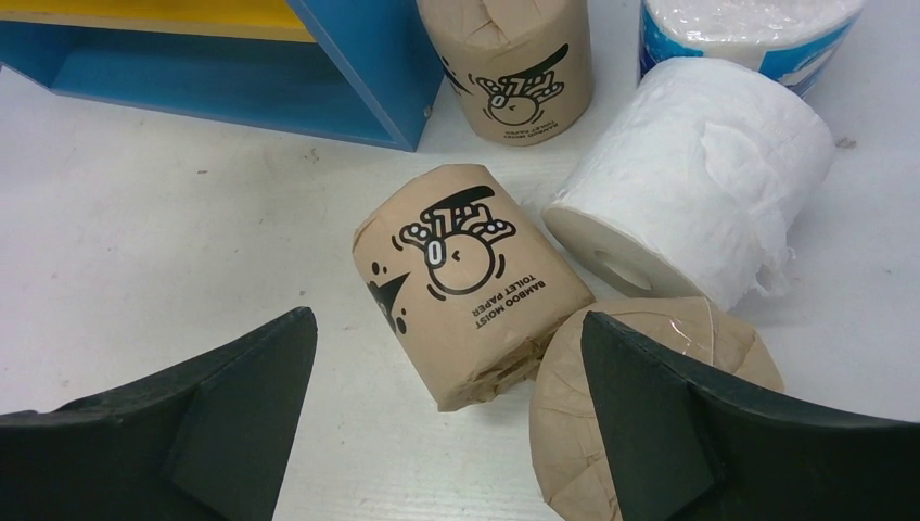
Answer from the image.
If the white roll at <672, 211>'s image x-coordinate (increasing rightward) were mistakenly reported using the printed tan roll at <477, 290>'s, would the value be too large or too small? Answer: too small
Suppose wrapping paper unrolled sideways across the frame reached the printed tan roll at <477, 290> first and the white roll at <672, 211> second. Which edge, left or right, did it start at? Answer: left
